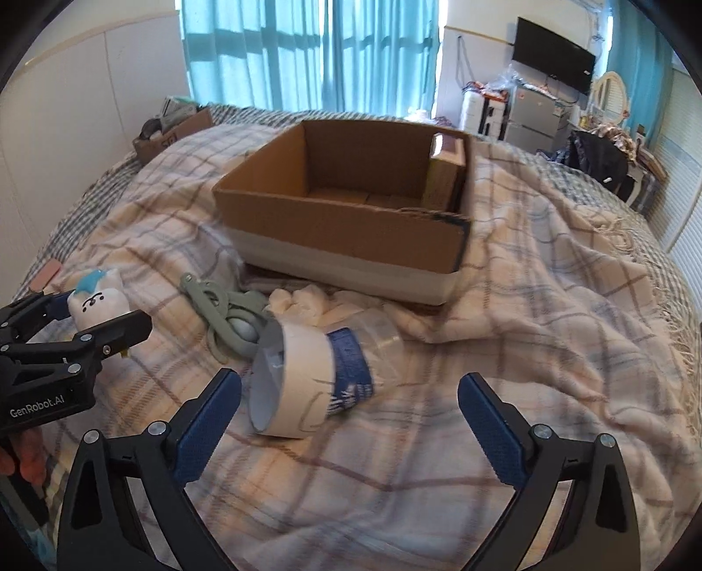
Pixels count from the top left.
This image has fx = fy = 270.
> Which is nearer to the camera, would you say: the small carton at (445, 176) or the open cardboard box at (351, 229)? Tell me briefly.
Closer: the open cardboard box
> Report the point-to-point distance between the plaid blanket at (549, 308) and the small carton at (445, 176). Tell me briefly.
It's about 15.0 centimetres.
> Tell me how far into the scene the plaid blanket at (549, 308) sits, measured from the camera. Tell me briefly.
About 18.9 centimetres from the camera.
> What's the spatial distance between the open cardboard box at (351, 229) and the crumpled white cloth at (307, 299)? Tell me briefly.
It comes to 6.5 centimetres.
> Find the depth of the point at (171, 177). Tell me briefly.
Roughly 34.3 centimetres.
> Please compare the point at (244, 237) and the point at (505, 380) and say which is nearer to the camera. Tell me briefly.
That's the point at (505, 380).
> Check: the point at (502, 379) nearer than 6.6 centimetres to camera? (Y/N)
N
